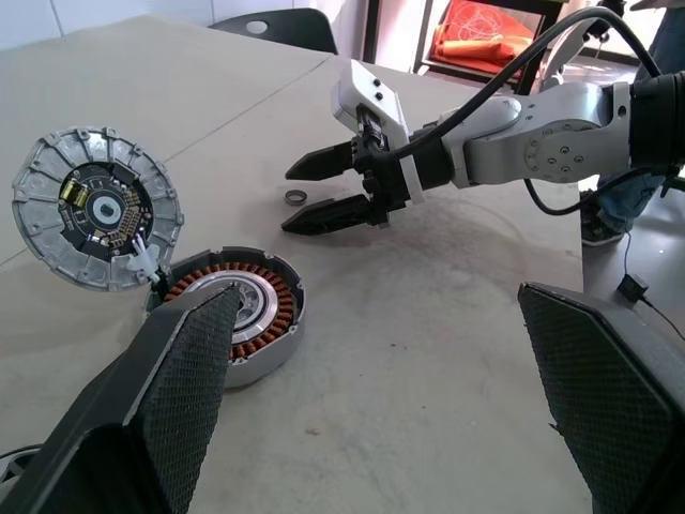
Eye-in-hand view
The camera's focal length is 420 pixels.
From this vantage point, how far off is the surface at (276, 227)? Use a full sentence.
The camera is separated from the surface at (276, 227) by 31.0 centimeters.
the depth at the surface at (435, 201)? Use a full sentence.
The distance between the camera and the surface at (435, 201) comes out to 35.4 centimeters.
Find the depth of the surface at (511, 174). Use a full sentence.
The distance between the lens and the surface at (511, 174) is 27.8 centimeters.
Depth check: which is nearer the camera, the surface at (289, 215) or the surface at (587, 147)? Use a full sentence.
Comparing the surface at (289, 215) and the surface at (587, 147), the smaller distance from the camera belongs to the surface at (587, 147).
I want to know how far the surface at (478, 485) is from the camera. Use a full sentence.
From the look of it, the surface at (478, 485) is 18.3 centimeters from the camera.
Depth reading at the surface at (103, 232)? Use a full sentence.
The distance from the camera to the surface at (103, 232) is 18.8 centimeters.
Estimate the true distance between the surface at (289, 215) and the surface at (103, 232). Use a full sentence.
From the surface at (289, 215) to the surface at (103, 232) it is 15.3 centimeters.
